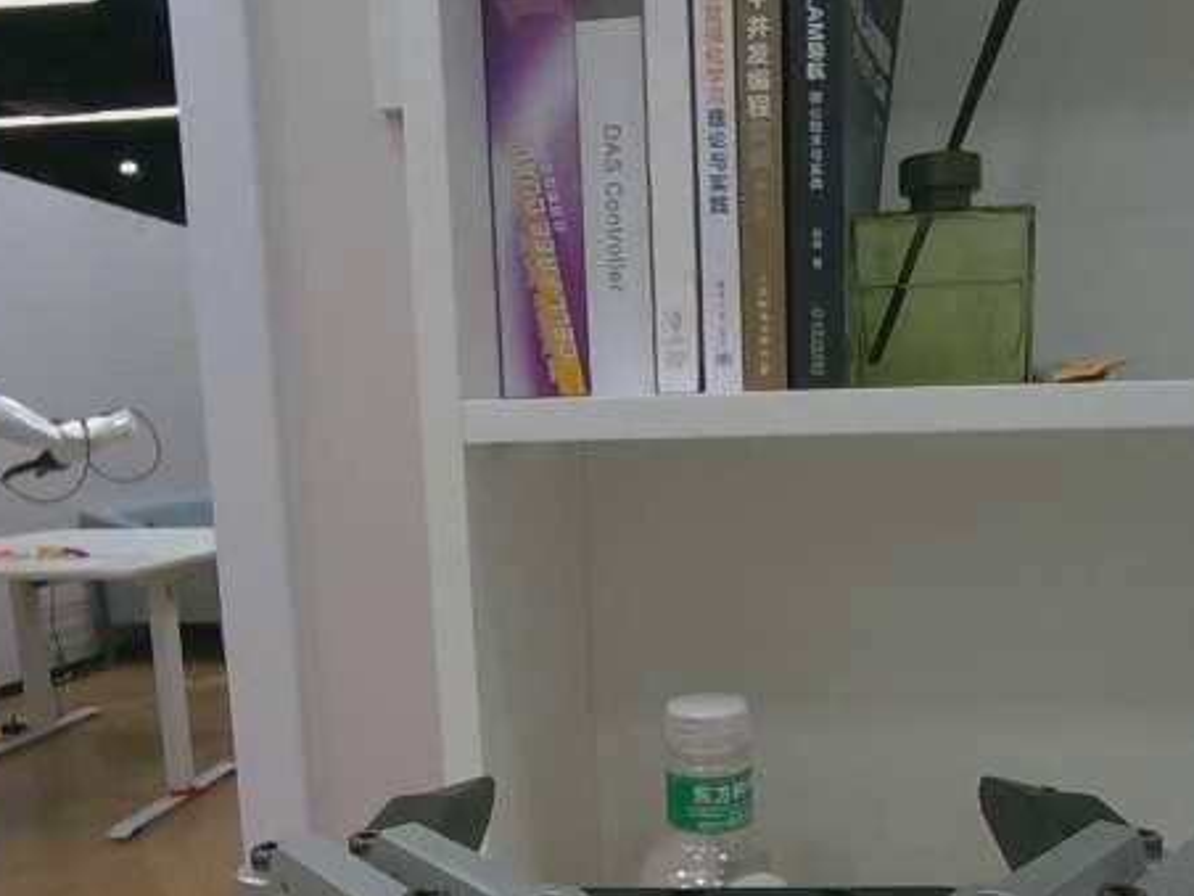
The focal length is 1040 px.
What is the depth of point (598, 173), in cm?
47.0
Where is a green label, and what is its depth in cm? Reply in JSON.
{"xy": [709, 802], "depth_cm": 47.2}
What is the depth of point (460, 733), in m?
0.452
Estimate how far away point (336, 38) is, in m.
0.656
